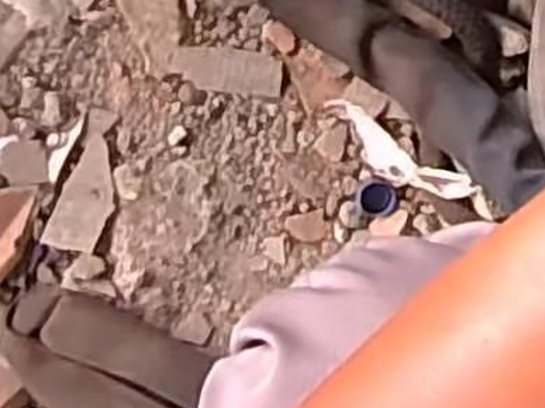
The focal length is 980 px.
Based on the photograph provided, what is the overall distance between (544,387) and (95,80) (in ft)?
2.210

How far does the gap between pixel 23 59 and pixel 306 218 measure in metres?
0.282

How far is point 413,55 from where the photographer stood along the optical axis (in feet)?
2.533

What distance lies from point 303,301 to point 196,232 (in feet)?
1.674

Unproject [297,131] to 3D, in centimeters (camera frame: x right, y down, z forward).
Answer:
(2.2, -6.3, 84.6)

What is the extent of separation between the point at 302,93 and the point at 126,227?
193 mm

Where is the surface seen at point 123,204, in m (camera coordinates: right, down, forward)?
(-0.130, 0.000, 0.856)

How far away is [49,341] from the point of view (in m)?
0.841

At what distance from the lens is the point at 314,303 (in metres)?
0.348

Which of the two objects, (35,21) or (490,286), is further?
(35,21)

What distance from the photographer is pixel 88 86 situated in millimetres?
851

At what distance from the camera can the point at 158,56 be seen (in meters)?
0.840

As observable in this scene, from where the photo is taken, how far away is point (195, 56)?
2.754ft

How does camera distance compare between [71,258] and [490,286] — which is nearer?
[490,286]

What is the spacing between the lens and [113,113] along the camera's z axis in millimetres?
854

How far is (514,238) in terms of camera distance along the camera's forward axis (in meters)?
0.256

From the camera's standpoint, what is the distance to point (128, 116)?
852 mm

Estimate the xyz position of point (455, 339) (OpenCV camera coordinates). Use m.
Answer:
(0.046, 0.034, 0.247)

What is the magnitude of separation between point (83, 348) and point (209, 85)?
0.809 feet

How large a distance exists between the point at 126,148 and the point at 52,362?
195 mm
